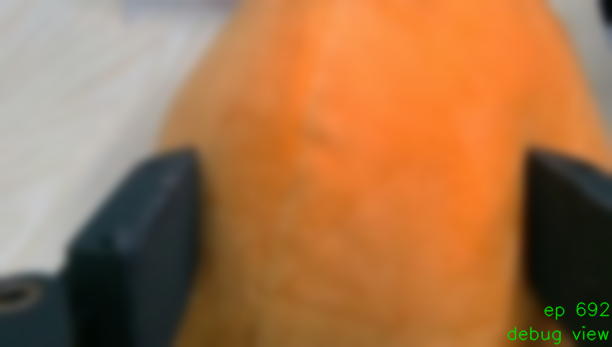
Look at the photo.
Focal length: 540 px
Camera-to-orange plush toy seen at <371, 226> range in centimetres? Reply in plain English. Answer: The depth is 8 centimeters.
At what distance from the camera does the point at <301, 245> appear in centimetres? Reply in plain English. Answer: Somewhere near 8 centimeters.
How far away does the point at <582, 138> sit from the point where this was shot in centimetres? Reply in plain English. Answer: Roughly 11 centimeters.
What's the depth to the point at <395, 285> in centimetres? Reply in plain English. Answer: Around 8 centimeters.
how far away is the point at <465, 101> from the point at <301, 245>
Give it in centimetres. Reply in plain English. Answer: Roughly 4 centimeters in a straight line.
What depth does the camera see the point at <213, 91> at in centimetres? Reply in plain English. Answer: About 10 centimeters.
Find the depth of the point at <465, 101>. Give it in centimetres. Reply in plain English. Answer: Somewhere near 9 centimeters.
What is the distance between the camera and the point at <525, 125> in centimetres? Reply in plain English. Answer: Its depth is about 10 centimeters.
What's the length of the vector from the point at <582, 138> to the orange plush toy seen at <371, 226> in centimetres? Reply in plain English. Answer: They're about 6 centimeters apart.
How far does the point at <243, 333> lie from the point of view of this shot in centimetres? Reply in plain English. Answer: The point at <243, 333> sits about 8 centimeters away.
